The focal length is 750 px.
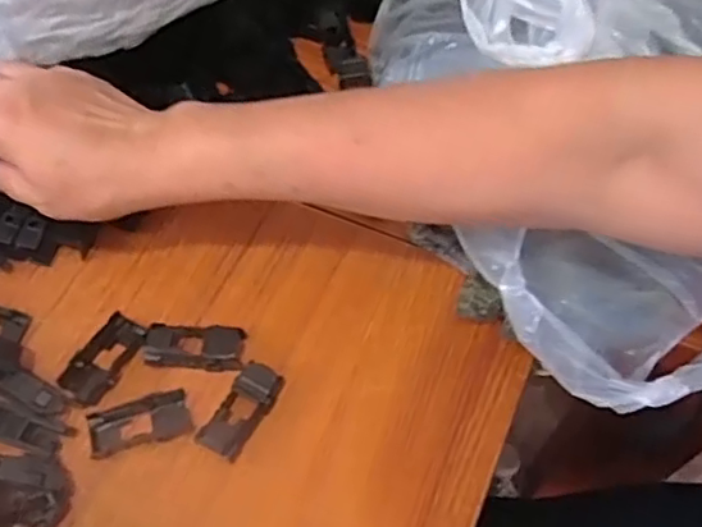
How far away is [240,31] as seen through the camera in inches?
20.10

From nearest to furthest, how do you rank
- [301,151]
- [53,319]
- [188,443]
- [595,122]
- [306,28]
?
[595,122], [301,151], [188,443], [53,319], [306,28]

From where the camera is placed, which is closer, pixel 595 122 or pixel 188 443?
pixel 595 122

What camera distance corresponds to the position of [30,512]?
0.366m

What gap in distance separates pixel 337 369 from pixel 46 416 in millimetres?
158

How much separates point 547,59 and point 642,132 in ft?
0.209

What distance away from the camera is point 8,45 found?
41.9 centimetres

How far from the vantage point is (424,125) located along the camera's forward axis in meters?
0.345

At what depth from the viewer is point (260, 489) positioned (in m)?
0.386

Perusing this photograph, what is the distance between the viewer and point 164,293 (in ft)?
1.466

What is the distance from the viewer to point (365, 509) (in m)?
0.386

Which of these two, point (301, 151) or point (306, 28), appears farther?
point (306, 28)

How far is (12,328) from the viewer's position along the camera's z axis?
0.428 meters

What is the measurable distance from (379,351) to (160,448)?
131 mm

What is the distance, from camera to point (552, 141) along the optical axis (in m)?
0.333

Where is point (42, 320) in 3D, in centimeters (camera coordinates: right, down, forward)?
(-18.0, 3.3, 43.6)

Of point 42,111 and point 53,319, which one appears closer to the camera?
point 42,111

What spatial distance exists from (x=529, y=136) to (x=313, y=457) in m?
0.199

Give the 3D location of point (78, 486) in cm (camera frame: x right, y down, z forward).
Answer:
(-14.0, 11.5, 38.5)

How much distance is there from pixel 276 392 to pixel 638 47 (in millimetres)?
285

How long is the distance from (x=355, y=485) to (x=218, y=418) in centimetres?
8.0

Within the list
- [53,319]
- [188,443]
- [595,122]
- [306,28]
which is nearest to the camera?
[595,122]

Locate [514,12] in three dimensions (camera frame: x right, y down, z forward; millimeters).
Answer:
(79, -122, 362)
